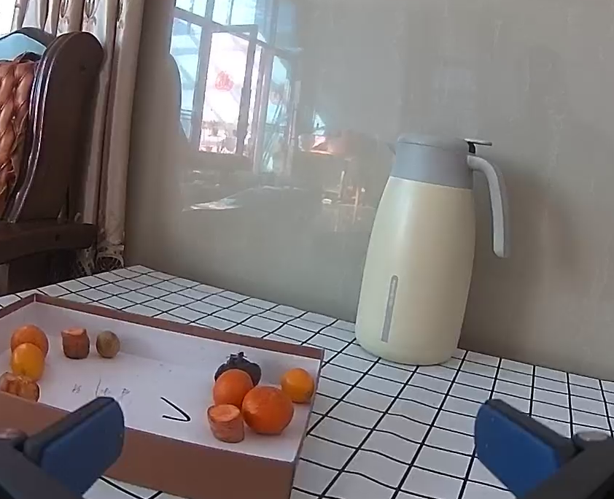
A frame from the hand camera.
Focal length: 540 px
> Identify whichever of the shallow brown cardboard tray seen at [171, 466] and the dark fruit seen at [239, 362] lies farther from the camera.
It would be the dark fruit.
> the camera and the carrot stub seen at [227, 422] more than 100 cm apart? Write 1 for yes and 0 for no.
0
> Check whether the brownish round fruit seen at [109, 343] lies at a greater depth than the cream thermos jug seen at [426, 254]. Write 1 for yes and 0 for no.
0
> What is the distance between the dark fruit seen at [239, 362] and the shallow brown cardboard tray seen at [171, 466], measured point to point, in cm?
approx 17.8 cm
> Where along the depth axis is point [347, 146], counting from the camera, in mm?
786 mm.
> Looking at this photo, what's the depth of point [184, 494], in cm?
I'd estimate 33.5 cm.
